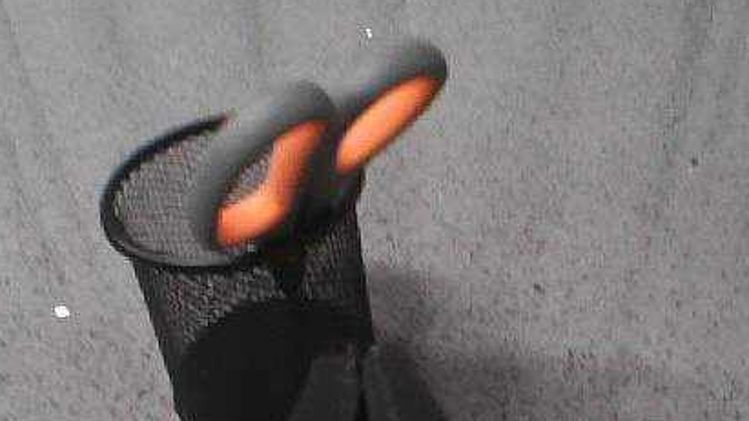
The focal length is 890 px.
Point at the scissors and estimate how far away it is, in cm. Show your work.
Pixel: (323, 135)
Endpoints: (188, 218), (444, 64)
Span in pixels = sqrt((444 - 188)^2 + (218 - 64)^2) = 299 px
Actual span: about 7.6 cm
Depth = focal length * actual span / span in pixels = 890 * 7.6 / 299 = 22.6 cm
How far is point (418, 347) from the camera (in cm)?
36.1
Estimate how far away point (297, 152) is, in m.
0.221
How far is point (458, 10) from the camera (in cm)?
61.7
